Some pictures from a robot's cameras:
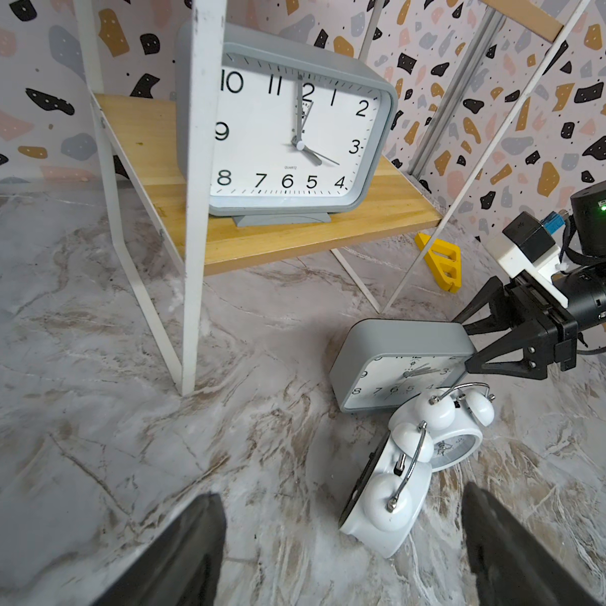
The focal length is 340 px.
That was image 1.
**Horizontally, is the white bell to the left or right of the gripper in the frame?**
Right.

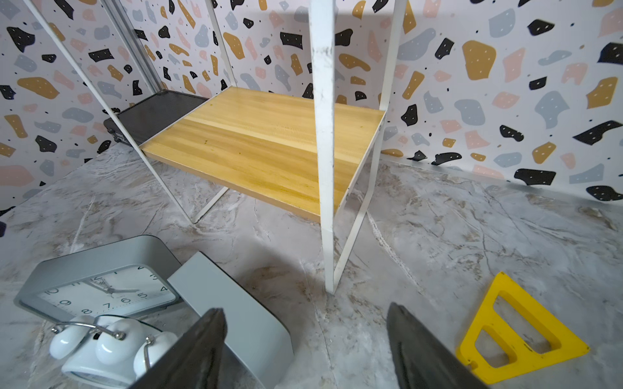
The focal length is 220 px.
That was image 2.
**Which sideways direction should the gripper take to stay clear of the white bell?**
Right.

